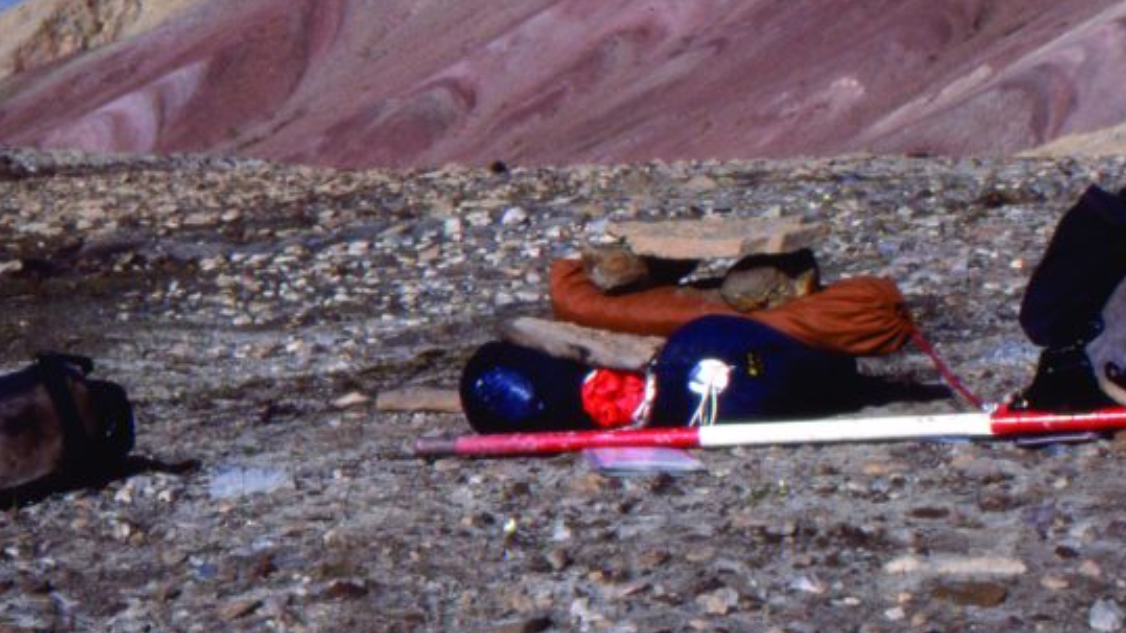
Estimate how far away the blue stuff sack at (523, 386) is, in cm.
551.6
